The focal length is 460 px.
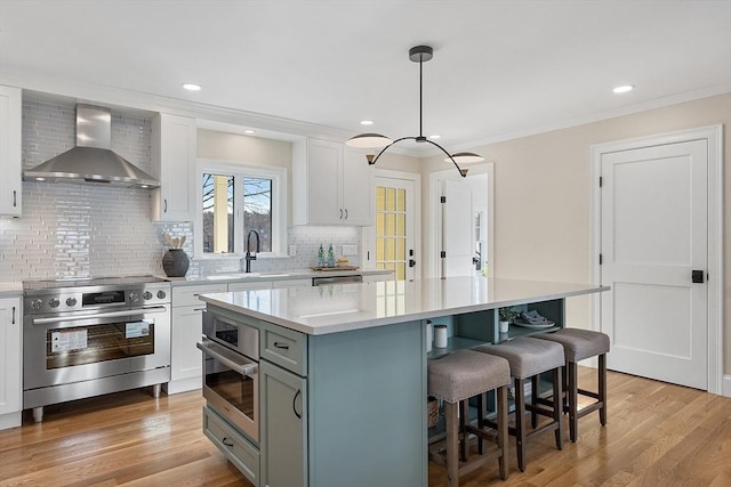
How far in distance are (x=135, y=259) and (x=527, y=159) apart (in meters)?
4.09

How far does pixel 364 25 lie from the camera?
267 cm

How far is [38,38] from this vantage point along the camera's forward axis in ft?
9.24

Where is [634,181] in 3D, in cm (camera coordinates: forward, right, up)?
(420, 246, 56)

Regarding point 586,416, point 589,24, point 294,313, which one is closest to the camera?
point 294,313

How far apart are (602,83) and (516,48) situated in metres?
1.10

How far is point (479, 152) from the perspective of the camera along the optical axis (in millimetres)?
5605

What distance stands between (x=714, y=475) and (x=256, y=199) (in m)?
4.35

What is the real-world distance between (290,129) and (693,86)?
361cm

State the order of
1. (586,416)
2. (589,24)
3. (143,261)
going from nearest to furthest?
(589,24)
(586,416)
(143,261)

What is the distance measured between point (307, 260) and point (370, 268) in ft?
2.94

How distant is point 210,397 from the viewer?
8.39ft

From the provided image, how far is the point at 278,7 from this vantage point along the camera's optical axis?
2463 millimetres

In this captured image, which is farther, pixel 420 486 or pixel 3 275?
pixel 3 275

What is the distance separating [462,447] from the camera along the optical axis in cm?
251

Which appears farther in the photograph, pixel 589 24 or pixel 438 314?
pixel 589 24

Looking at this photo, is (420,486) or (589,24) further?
(589,24)

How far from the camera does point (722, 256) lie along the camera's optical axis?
3.68 metres

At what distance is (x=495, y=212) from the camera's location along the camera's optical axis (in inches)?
213

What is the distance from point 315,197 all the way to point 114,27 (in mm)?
2627

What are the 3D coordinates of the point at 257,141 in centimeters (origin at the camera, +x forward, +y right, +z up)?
(495, -116, 110)

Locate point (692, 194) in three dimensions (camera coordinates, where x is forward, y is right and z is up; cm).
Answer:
(384, 273, 41)

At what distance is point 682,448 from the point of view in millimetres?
2723
